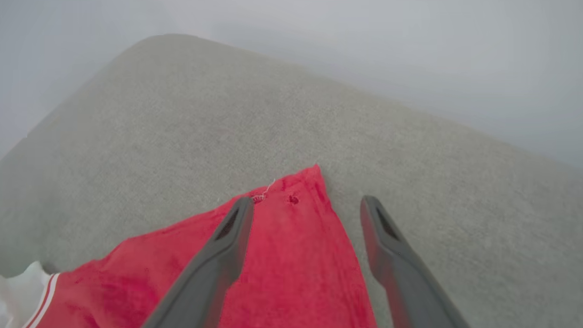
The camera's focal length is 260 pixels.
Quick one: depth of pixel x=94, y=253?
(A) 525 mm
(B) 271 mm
(B) 271 mm
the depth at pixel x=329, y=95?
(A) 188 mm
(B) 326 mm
(B) 326 mm
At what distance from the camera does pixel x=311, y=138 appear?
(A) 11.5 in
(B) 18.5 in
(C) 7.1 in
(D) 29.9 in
(A) 11.5 in
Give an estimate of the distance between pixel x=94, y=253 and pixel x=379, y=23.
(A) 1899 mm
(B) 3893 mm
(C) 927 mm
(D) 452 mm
(D) 452 mm
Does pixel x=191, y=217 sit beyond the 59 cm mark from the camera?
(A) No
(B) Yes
(A) No
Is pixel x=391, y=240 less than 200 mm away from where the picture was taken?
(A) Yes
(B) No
(A) Yes
